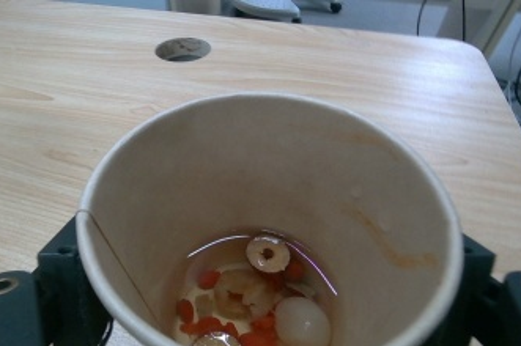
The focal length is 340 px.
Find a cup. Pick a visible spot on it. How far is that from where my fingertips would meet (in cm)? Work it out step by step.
Where the fingertips would meet: at (244, 208), depth ≈ 11.2 cm
Cup: at (325, 172), depth ≈ 10.2 cm
Forward = object depth - fingertip depth = 10.2 - 11.2 = -1.0 cm
Right of the fingertips ≈ 2.3 cm
Down from the fingertips ≈ -1.1 cm
Distance = √(forward² + right² + down²) = √((-1.0)² + 2.3² + (-1.1)²) = 2.7 cm
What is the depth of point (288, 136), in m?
0.102
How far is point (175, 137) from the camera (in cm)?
9.6
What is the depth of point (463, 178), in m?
0.187
